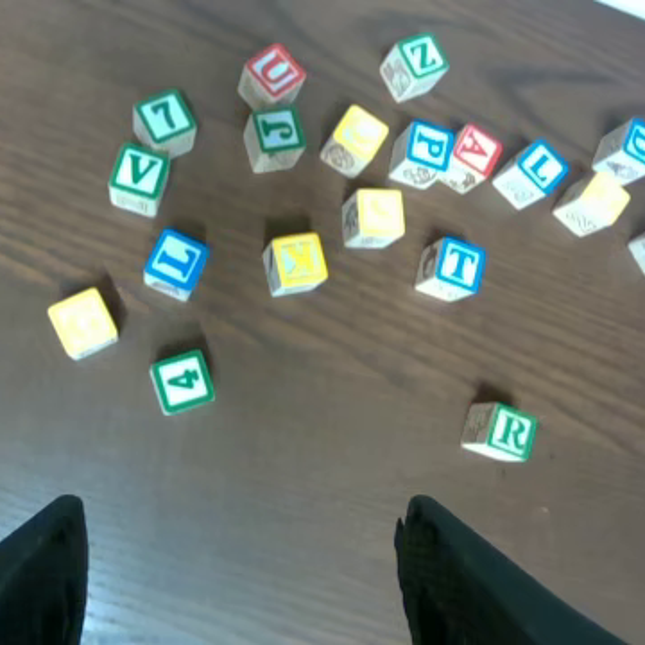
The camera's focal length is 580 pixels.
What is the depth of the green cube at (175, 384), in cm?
33.3
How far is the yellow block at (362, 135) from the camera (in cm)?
37.8
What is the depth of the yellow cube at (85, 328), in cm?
32.4
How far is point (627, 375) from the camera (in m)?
0.417
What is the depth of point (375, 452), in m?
0.377
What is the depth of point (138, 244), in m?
0.373
